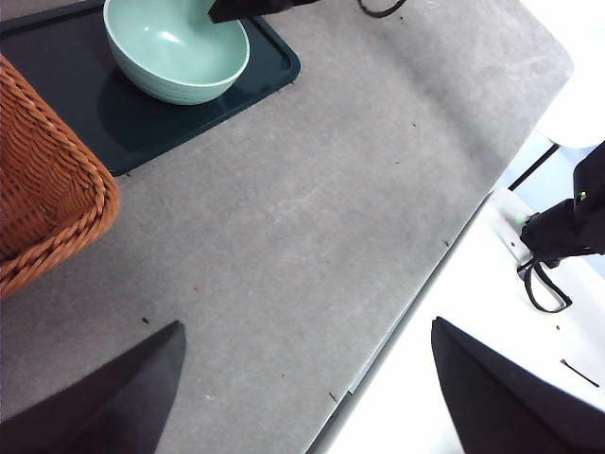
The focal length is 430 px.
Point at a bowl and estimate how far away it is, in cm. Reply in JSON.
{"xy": [183, 59], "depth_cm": 42.4}
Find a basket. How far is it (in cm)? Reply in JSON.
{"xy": [60, 196], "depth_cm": 29.7}
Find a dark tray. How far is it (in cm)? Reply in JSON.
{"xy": [58, 46], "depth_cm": 37.2}
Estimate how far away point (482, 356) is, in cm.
9.6
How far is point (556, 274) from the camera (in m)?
0.539
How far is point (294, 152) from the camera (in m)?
0.440
